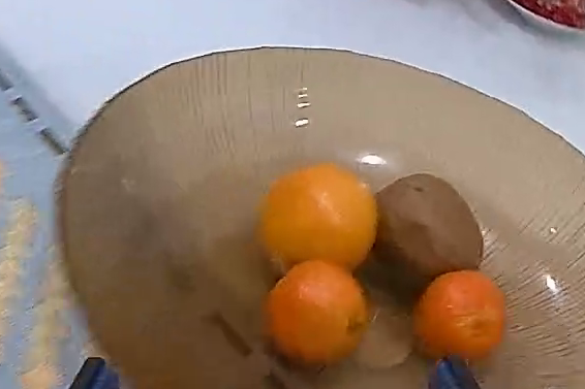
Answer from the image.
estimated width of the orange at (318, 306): 4 cm
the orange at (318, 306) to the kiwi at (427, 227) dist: 7 cm
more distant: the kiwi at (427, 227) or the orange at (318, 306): The kiwi
